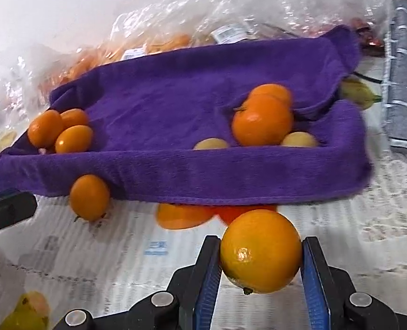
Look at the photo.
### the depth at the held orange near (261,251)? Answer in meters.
0.101

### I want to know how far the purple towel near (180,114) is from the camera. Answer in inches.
11.2

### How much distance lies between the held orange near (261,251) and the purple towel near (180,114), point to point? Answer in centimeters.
20.4

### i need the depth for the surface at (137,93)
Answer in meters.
0.360

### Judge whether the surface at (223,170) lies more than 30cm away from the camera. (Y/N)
N

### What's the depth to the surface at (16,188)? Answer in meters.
0.267

